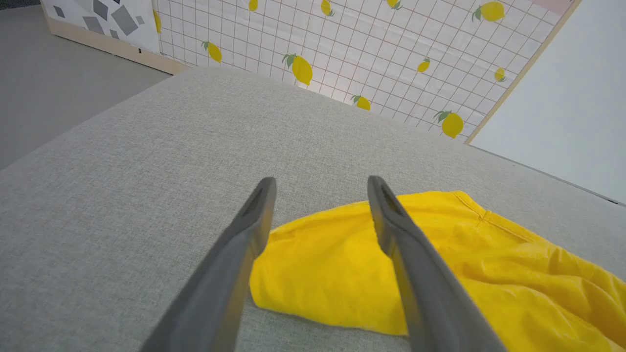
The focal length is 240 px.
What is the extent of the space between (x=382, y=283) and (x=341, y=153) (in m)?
0.156

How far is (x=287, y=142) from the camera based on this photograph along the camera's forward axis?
26.8 centimetres

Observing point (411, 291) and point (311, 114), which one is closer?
point (411, 291)

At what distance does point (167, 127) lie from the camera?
0.248 meters

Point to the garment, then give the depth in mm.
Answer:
[343, 264], 152 mm

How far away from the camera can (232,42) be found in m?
0.863

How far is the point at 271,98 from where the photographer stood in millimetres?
343

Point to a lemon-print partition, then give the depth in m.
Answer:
(367, 54), 0.798 m

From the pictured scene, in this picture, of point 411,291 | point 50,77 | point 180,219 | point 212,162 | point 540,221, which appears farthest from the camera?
point 50,77

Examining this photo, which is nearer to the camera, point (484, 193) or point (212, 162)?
point (212, 162)

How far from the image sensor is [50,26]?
0.961 meters

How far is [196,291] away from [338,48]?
0.870 m

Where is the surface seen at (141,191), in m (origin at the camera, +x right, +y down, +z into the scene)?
(-0.133, 0.020, 0.183)

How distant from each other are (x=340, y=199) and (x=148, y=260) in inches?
6.04

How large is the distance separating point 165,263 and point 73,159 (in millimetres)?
139

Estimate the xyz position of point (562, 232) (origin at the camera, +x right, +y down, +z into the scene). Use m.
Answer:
(0.304, 0.080, 0.273)

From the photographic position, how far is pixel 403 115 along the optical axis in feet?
2.945

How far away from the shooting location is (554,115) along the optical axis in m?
0.933

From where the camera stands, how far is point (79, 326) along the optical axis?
0.118m
